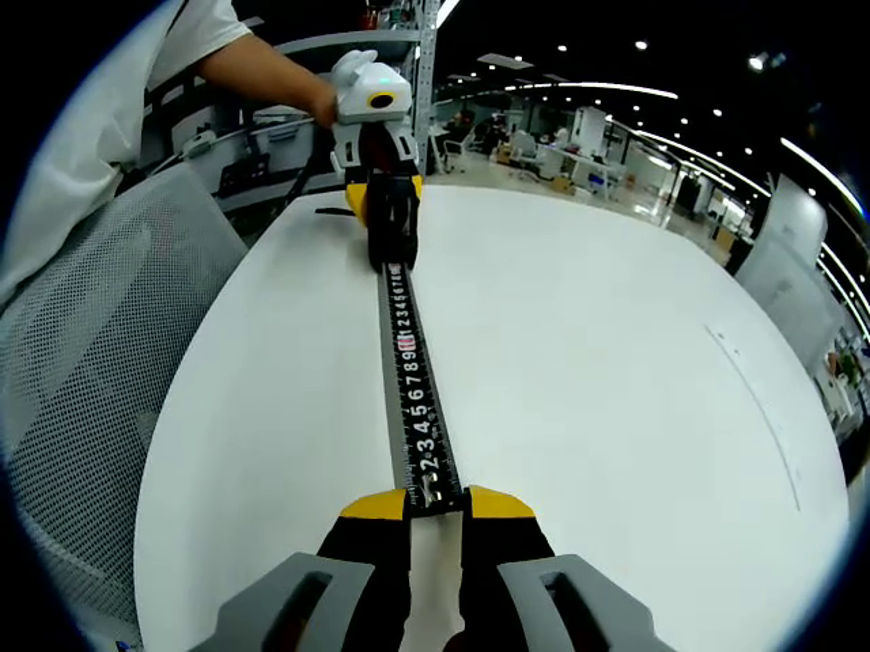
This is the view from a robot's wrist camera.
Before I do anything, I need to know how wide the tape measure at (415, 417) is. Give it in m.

That'd be about 0.028 m.

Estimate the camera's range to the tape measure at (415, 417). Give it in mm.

Approximately 147 mm.

